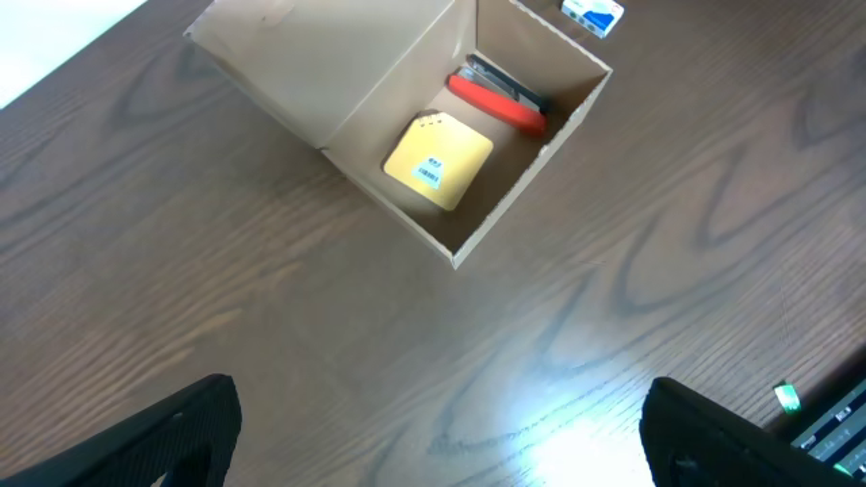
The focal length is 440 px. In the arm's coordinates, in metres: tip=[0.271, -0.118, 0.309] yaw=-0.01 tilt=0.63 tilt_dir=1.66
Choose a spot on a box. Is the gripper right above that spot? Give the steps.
Box: at (341, 62)
Spot straight below the gripper: (457, 339)
Error right in the picture ~ -0.093 m
Error up in the picture ~ 0.223 m
Picture right, in the arm's axes = (cos(yaw), sin(yaw)) = (cos(-0.01), sin(-0.01)) = (1.000, -0.010)
Picture up, in the arm's axes = (-sin(yaw), cos(yaw)) = (0.010, 1.000)
Move = error right * picture right + error up * picture up = -0.093 * (1.000, -0.010) + 0.223 * (0.010, 1.000) = (-0.091, 0.224) m
New position = tip + move = (0.271, -0.118) + (-0.091, 0.224) = (0.180, 0.106) m
Distance to move = sqrt((-0.091)**2 + 0.224**2) = 0.242 m
Lined up (within 0.02 m)? 0.242 >= 0.02, so no
